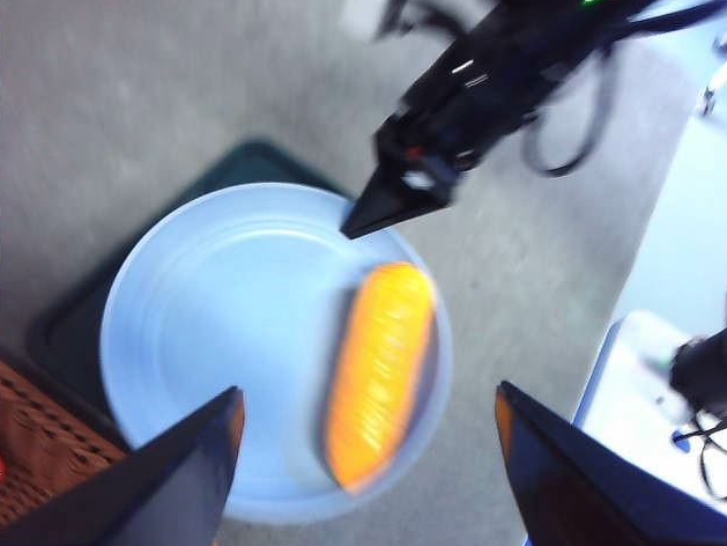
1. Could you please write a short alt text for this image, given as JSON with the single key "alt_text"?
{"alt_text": "Wrist-camera view of a long orange object on a pale blue plate, with a black gripper nearby"}
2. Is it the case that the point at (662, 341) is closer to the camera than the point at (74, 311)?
No
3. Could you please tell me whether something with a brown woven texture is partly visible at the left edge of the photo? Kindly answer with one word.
Yes
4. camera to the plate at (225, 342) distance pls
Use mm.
Estimated at 352 millimeters.
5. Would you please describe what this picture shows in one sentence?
A long orange object rests on a round pale blue plate on a grey surface, with a black robotic gripper reaching in from above and the camera's own gripper jaws visible at the bottom.
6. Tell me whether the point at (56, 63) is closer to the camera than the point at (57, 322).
No
